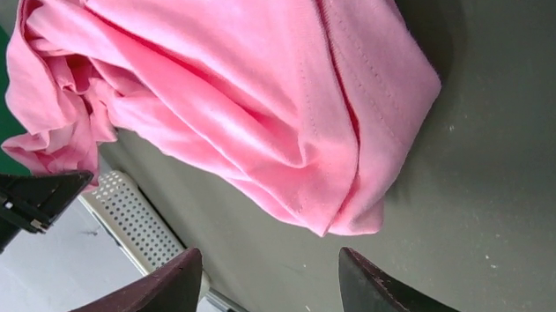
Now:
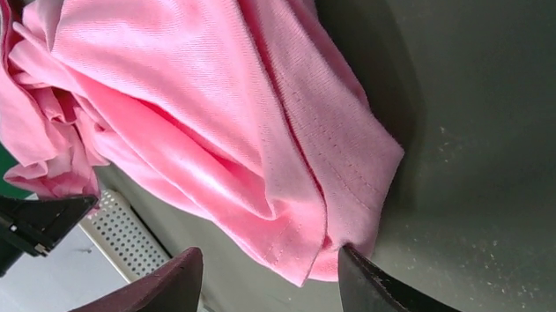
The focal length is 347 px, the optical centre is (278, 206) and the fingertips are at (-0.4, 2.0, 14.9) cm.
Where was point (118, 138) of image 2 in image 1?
[141, 101]
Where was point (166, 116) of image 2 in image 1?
[195, 70]
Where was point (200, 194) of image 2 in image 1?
[229, 146]
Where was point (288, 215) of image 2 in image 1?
[316, 164]
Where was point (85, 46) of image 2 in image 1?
out of view
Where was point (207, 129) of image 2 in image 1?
[240, 77]
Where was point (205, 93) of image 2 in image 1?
[241, 40]
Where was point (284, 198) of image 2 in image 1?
[317, 141]
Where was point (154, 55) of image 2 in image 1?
[191, 1]
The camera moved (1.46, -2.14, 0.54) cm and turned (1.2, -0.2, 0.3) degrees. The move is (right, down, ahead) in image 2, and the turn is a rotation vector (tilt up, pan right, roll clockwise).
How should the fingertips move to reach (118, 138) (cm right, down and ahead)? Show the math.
Same point in image 1: (141, 101)
Lens distortion: small
Corrected for the turn = (141, 101) rotated by (-1.2, 0.2, -0.3) degrees = (143, 110)
Parallax in y = 110 - 138 = -28 px
Pixels from centre = 110 - 206 = -96 px
Depth = (focal length * move down - pixels from centre * move ahead) / parallax = (347 * (-2.14) - (-96) * 0.54) / (-28) = (-742.58 - (-51.84)) / (-28) = -690.74 / (-28) = 24.7 cm
Right of the camera = (x - centre x) * depth / focal length = (118 - 278) * 24.7 / 347 = -11.4 cm
Down from the camera = (y - centre y) * depth / focal length = (138 - 206) * 24.7 / 347 = -4.8 cm
From the fingertips = (right, down, depth) - fingertips = (-11.4, -4.8, 24.7) - (-0.4, 2.0, 14.9) = (-11.0, -6.8, 9.8) cm
Between the fingers? no
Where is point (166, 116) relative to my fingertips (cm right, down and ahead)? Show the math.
Same point in image 1: (195, 70)
Lens distortion: small
Corrected for the turn = (195, 70) rotated by (-1.2, 0.2, -0.3) degrees = (196, 79)
Parallax in y = 79 - 116 = -37 px
Pixels from centre = 79 - 206 = -127 px
Depth = (focal length * move down - pixels from centre * move ahead) / parallax = (347 * (-2.14) - (-127) * 0.54) / (-37) = (-742.58 - (-68.58)) / (-37) = -674 / (-37) = 18.2 cm
Right of the camera = (x - centre x) * depth / focal length = (166 - 278) * 18.2 / 347 = -5.9 cm
Down from the camera = (y - centre y) * depth / focal length = (116 - 206) * 18.2 / 347 = -4.7 cm
From the fingertips = (right, down, depth) - fingertips = (-5.9, -4.7, 18.2) - (-0.4, 2.0, 14.9) = (-5.5, -6.7, 3.3) cm
Between the fingers? no
